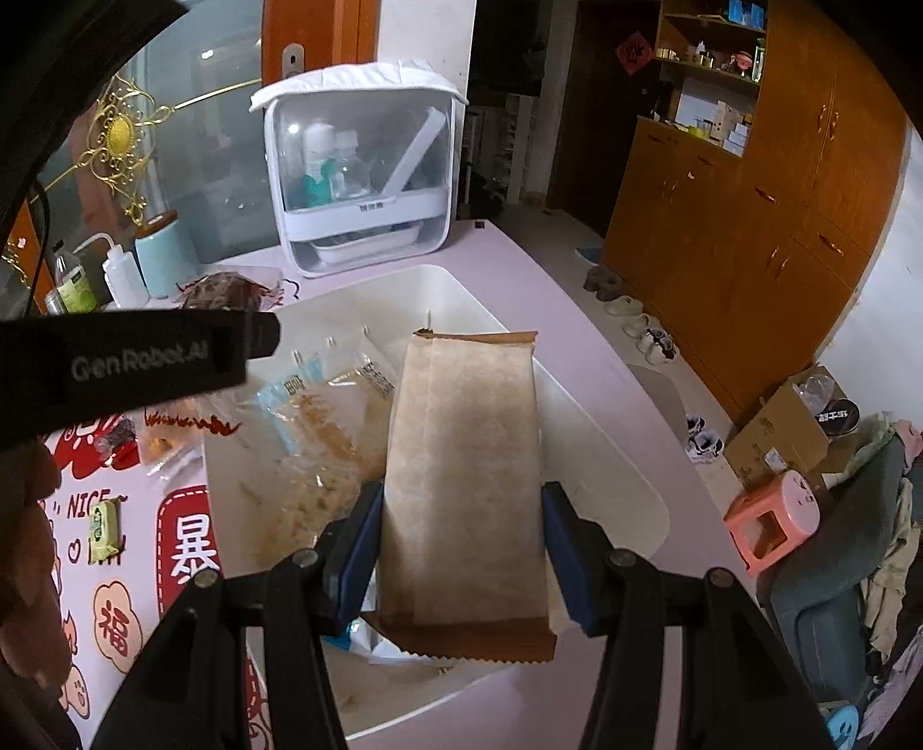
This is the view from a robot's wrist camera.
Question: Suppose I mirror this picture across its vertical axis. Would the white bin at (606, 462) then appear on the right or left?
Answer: Left.

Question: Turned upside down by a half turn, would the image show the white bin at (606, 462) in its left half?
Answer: Yes.

